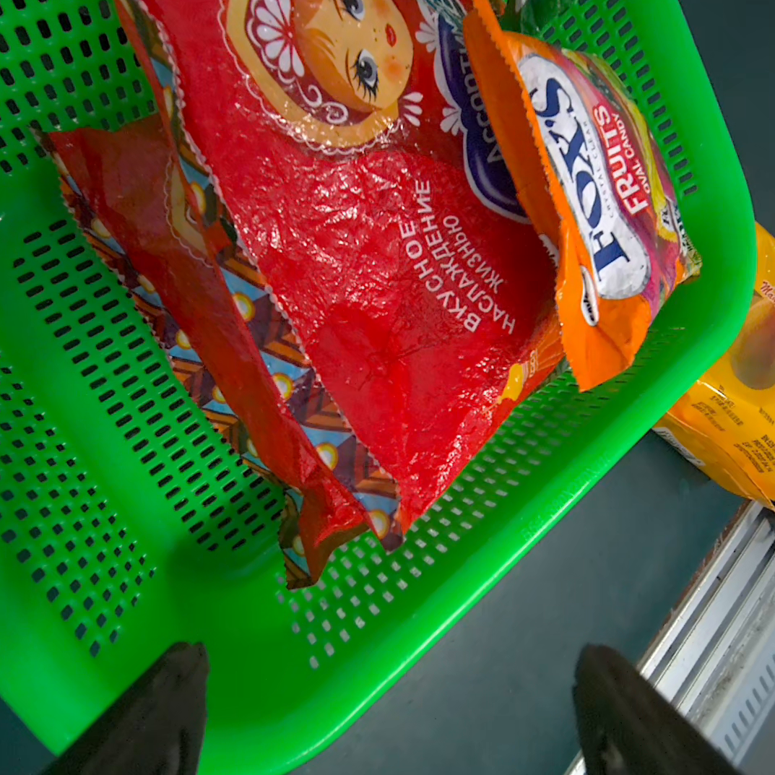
Please estimate the fingertips' distance from the yellow bag at (748, 424).
[A] 44cm [B] 30cm [C] 14cm [D] 20cm
B
how far is the hand from the red candy bag at (320, 81) at the finger tips
[A] 25cm [B] 17cm
B
